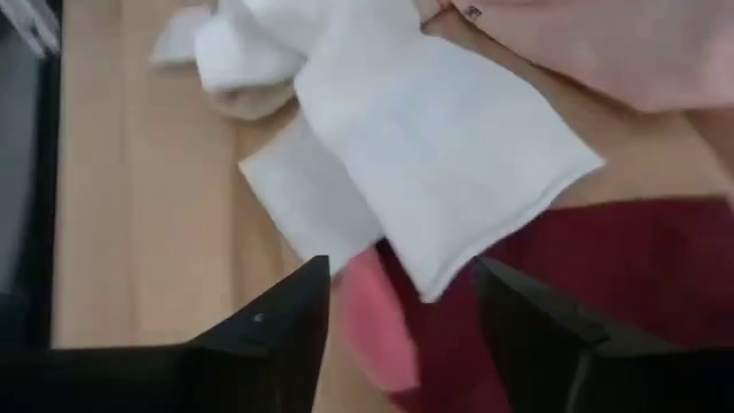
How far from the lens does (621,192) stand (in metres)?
0.147

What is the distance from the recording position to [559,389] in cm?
6.7

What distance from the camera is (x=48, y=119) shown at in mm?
249

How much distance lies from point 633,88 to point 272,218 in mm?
162

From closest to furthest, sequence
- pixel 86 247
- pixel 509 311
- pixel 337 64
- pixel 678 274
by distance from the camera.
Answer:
pixel 509 311, pixel 678 274, pixel 337 64, pixel 86 247

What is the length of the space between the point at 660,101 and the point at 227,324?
0.541ft

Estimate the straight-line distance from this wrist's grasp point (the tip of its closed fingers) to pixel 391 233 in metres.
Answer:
0.031

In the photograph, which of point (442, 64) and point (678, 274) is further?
point (442, 64)

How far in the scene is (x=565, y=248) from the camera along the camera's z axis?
0.144 metres

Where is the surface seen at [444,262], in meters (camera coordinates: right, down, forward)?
(0.025, 0.020, 0.135)

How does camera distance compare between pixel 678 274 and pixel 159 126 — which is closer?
pixel 678 274

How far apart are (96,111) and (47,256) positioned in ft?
0.310

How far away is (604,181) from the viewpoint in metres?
0.150

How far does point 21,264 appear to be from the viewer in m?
0.212

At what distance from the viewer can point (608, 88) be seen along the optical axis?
0.153 meters

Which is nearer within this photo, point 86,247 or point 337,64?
point 337,64

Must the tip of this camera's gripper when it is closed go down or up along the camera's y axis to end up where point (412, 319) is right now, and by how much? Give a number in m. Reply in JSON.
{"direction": "down", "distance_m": 0.025}

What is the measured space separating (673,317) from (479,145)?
3.55 inches

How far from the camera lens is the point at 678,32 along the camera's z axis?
137 millimetres

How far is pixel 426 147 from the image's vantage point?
0.151m

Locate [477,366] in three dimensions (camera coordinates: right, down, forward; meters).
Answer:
(0.038, 0.059, 0.137)

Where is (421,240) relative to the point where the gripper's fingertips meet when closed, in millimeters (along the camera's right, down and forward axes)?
(7, -6, 29)

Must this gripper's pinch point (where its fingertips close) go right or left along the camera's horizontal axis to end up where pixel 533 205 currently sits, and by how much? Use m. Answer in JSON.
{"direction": "right", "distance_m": 0.049}

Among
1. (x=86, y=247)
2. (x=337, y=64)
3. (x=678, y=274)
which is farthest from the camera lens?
(x=86, y=247)

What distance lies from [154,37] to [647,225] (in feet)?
0.985

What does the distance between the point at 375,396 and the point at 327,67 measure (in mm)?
139

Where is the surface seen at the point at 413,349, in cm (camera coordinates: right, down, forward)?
(1.5, 5.4, 14.1)
